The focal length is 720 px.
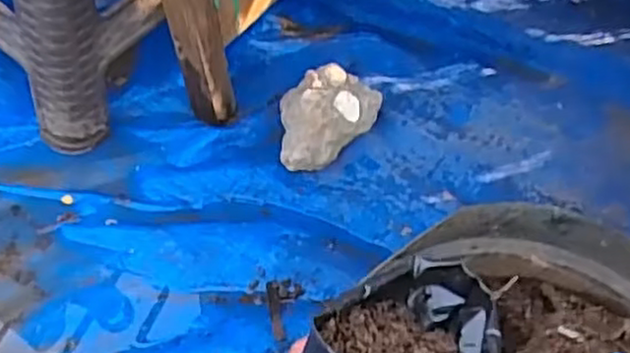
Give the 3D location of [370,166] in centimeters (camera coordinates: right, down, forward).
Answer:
(6.6, -1.2, 85.7)

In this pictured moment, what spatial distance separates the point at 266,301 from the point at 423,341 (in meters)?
0.330

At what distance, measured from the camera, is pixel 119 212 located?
0.815 metres

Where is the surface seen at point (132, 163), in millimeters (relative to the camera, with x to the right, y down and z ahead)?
(-218, -15, 862)

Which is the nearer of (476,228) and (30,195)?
(476,228)

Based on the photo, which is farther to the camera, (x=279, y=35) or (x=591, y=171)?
(x=279, y=35)

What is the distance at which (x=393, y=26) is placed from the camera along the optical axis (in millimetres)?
998

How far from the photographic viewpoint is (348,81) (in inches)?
33.62

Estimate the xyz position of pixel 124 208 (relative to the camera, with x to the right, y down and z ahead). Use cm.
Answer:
(-21.7, 3.7, 82.1)

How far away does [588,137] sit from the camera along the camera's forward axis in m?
0.901

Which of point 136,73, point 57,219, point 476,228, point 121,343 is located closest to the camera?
point 476,228

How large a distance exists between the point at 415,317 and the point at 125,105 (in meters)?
0.563

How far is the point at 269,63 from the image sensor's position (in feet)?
3.079

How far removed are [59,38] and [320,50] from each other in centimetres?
34.3

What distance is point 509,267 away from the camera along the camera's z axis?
23.00 inches

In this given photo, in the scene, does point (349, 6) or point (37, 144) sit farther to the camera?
point (349, 6)

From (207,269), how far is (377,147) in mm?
255

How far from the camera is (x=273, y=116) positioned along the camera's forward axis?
88.0 centimetres

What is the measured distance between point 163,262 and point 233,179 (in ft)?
0.417

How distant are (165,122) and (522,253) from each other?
0.494m

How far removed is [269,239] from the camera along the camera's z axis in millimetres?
795

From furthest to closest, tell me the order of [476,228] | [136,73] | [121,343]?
[136,73] → [121,343] → [476,228]

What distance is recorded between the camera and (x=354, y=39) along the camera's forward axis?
96.4cm
